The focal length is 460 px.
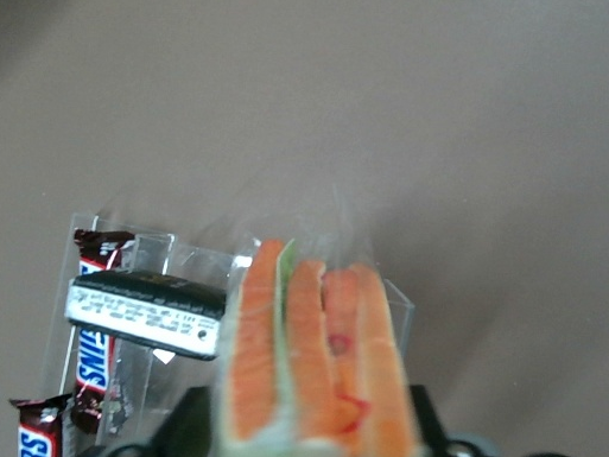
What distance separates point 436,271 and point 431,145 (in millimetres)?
95

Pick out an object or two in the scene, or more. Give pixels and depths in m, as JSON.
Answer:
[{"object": "sandwich", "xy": [316, 362], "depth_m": 0.126}]

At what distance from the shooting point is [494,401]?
327 mm

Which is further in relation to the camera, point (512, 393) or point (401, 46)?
point (401, 46)

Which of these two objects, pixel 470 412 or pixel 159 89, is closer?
pixel 470 412

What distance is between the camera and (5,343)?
384mm

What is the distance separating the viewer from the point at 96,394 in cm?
32.6

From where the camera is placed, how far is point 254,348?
13.1cm

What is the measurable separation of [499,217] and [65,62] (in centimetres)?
36.5

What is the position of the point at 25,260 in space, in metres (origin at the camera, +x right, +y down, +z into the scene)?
(-0.225, 0.026, 0.385)

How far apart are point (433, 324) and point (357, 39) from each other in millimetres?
226

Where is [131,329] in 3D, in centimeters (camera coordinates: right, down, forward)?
(-8.2, 4.8, 22.2)

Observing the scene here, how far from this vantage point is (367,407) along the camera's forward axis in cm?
11.1

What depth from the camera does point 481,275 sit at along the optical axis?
333 millimetres

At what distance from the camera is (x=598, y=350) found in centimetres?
31.8

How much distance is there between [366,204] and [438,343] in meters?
0.118

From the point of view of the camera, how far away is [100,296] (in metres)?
0.224

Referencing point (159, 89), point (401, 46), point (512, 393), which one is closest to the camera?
point (512, 393)
